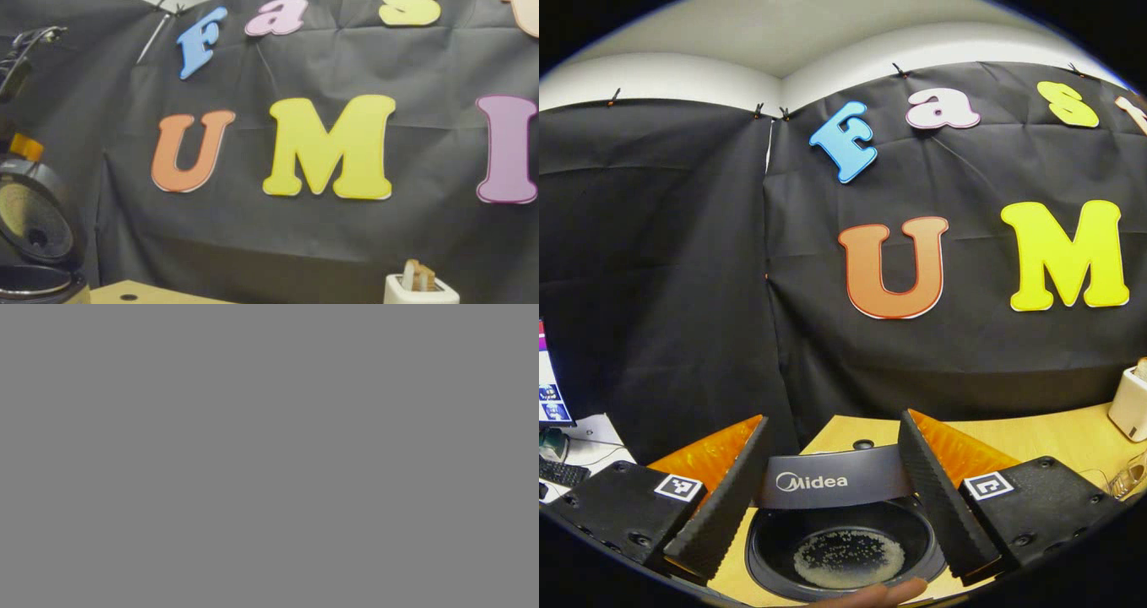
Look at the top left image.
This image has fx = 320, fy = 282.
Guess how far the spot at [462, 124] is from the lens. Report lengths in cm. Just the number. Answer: 66.8
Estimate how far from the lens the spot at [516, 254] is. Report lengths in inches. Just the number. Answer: 21.5
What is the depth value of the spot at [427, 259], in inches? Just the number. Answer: 25.2
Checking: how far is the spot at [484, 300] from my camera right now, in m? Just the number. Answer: 0.567
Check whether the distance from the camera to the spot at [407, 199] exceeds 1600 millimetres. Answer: No
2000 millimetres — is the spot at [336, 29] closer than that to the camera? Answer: Yes
